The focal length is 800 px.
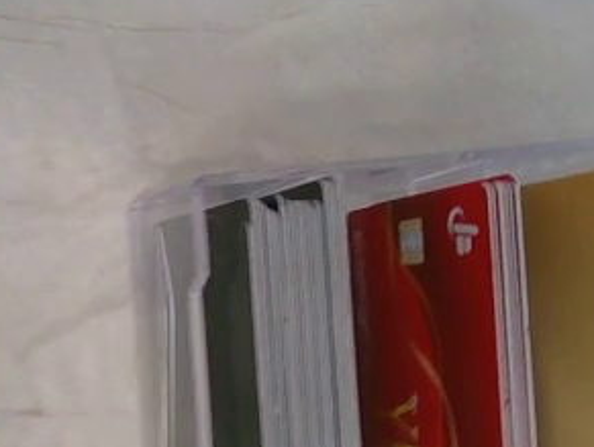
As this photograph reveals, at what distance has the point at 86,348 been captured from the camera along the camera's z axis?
0.751 feet

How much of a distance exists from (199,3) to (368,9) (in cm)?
5.0

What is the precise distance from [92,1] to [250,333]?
0.392 feet

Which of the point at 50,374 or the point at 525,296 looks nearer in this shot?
the point at 525,296

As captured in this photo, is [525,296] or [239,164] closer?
[525,296]

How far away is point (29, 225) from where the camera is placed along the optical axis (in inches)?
9.05

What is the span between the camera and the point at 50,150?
0.764ft

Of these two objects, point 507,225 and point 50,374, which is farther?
point 50,374

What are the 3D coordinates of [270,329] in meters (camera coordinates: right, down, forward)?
(-0.006, 0.024, 0.180)

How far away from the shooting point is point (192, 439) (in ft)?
0.747

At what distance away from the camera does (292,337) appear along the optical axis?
181 millimetres

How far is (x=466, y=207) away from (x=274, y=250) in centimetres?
4.2

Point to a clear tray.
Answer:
[415, 166]

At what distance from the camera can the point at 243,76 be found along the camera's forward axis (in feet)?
0.799

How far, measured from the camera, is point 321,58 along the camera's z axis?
247 mm

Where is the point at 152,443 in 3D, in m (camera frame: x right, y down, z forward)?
(-0.042, 0.065, 0.229)

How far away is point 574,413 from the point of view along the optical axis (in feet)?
0.595

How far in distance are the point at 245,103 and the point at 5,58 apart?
73mm
